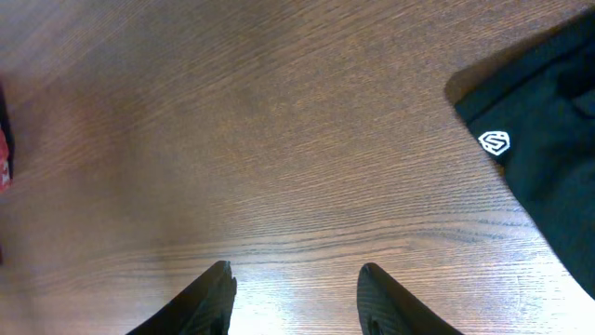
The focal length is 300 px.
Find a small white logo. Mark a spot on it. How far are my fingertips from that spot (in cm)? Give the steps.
Where the fingertips would meet: pixel (294, 277), depth ≈ 9.5 cm
Small white logo: pixel (495, 140), depth ≈ 18.8 cm
Ahead = object depth - fingertip depth = 18.8 - 9.5 = 9.3 cm
Right of the fingertips ≈ 12.6 cm
Down from the fingertips ≈ -5.2 cm
Distance = sqrt(ahead^2 + right^2 + down^2) = sqrt(9.3^2 + 12.6^2 + (-5.2)^2) = 16.5 cm
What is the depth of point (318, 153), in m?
0.25
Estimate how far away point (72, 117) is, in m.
0.37
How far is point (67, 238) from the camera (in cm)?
43.6
